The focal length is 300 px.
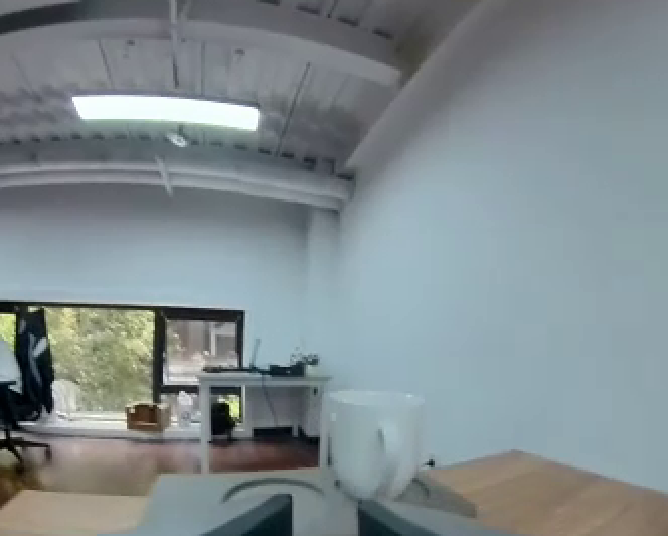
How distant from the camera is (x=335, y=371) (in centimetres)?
276.6

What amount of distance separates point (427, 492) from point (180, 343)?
136.34 inches

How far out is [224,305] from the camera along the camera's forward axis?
3178 mm

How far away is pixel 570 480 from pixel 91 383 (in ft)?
12.99

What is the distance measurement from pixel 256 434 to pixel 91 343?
2.12 metres

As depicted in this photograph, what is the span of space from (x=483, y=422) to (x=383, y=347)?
3.172 feet

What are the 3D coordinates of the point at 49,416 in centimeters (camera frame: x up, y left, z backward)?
(-134.9, 303.5, -219.1)

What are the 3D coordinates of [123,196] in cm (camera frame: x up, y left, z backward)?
(89.6, 228.2, -303.2)

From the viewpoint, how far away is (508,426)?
0.98 m

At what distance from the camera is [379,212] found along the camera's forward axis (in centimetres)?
233.9

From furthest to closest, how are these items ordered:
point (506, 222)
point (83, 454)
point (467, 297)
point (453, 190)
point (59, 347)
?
point (59, 347) > point (83, 454) > point (453, 190) > point (467, 297) > point (506, 222)

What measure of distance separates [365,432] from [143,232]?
356.3cm

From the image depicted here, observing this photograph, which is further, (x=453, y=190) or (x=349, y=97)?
(x=349, y=97)

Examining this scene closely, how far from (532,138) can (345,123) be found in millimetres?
1995

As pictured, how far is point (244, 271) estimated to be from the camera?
3284 millimetres

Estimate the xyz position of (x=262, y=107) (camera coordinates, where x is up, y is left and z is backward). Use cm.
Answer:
(143.5, 60.9, -264.0)

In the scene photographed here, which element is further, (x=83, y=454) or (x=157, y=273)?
(x=157, y=273)

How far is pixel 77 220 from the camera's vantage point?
2.84 m

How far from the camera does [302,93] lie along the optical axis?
248.4 centimetres

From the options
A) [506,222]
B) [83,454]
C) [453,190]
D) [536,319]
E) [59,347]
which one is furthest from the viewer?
[59,347]

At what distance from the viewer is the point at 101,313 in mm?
2815

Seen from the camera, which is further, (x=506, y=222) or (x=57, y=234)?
(x=57, y=234)

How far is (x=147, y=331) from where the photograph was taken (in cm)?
294.6
